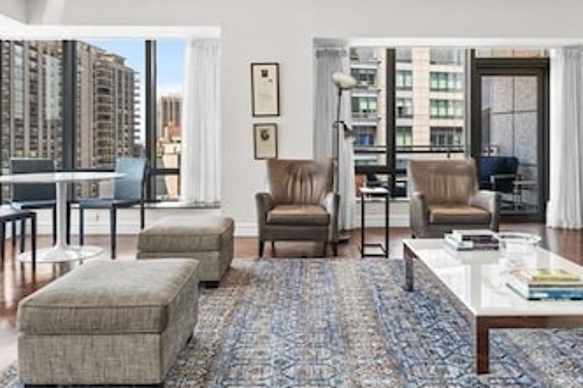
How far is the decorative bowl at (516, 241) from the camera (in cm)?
346.3
